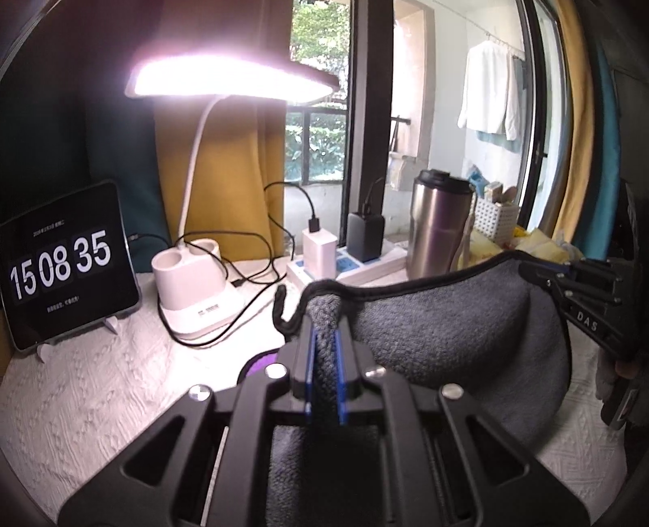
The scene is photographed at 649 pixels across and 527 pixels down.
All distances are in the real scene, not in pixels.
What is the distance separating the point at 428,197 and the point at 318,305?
244 millimetres

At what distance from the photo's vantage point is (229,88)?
4.96 inches

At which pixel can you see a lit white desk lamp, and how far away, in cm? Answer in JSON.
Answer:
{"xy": [195, 279], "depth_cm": 26.7}

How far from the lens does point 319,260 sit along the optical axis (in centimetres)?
29.4

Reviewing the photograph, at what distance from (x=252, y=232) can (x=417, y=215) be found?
22.2 cm

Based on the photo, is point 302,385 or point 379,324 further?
point 379,324

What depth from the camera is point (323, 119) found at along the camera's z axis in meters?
1.823

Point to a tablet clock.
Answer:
(61, 267)

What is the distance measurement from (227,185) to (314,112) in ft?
6.053

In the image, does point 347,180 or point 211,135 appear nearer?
point 211,135

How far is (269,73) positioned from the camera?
11.8 centimetres

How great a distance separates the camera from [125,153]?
22.2 centimetres

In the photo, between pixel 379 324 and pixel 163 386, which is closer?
pixel 379 324

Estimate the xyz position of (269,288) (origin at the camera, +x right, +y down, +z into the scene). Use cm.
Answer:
(-7.2, 3.6, 33.4)

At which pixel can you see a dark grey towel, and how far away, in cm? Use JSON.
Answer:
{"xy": [454, 328], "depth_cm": 13.9}

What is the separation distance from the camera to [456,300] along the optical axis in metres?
0.159

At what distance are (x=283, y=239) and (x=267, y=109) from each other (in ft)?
0.603

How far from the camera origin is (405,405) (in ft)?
0.200

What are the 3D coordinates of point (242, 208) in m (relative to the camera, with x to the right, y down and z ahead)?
(-0.100, -0.068, 0.294)

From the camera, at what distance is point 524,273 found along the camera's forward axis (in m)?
0.173
